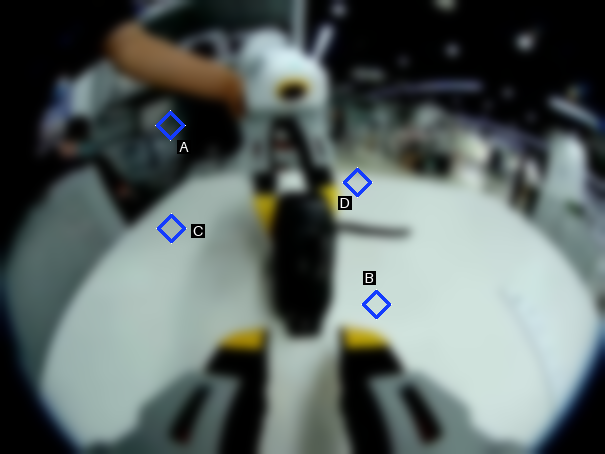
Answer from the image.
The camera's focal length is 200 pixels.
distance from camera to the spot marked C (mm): 265
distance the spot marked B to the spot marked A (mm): 1544
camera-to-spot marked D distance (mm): 463
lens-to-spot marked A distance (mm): 999
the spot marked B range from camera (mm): 168
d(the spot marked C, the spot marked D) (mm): 410
